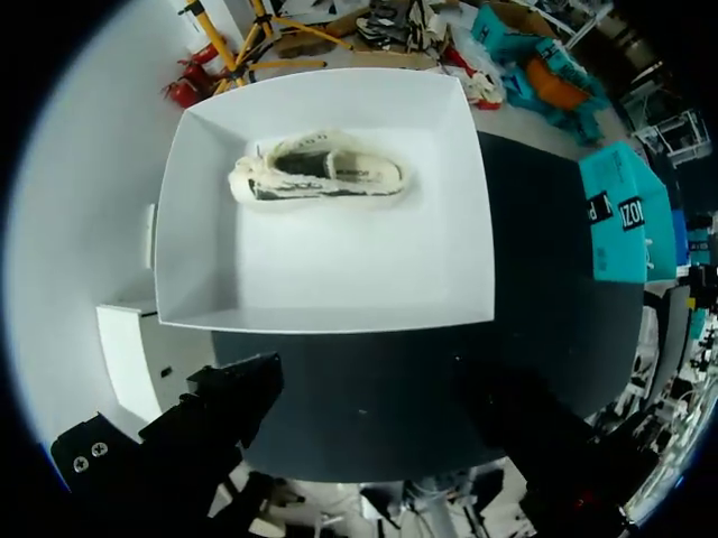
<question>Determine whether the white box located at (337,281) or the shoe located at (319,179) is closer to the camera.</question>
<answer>shoe</answer>
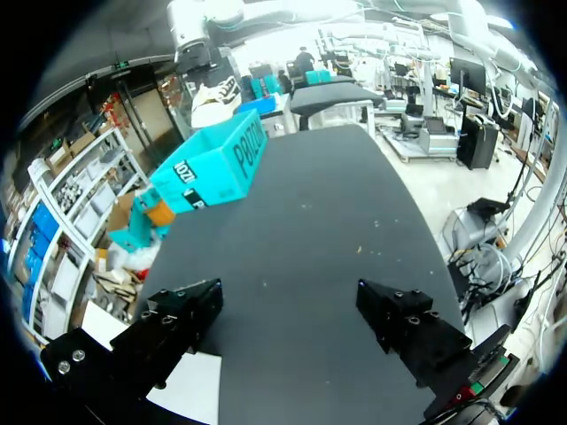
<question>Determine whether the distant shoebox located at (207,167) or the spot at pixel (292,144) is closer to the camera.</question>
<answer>distant shoebox located at (207,167)</answer>
